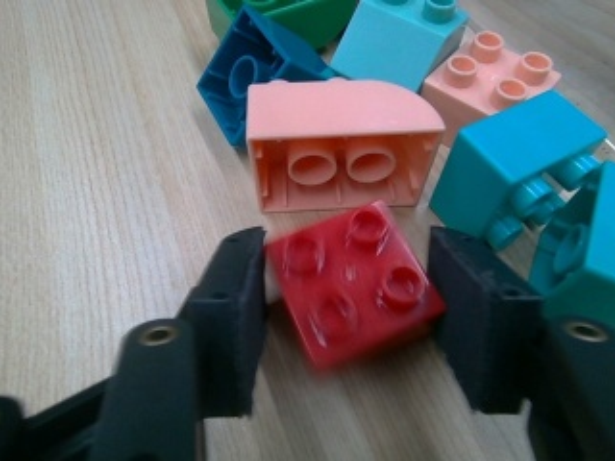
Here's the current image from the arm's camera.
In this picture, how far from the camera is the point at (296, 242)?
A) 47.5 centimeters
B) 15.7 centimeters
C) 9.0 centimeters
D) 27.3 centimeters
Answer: C
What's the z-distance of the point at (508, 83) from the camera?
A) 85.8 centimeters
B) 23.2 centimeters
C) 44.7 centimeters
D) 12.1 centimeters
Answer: D
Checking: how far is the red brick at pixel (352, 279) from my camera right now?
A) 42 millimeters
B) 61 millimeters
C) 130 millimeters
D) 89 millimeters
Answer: D
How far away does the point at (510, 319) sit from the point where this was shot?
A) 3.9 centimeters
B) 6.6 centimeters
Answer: B
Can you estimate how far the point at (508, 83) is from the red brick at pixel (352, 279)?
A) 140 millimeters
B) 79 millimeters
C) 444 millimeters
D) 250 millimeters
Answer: B
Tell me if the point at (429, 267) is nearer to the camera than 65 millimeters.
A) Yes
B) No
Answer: B
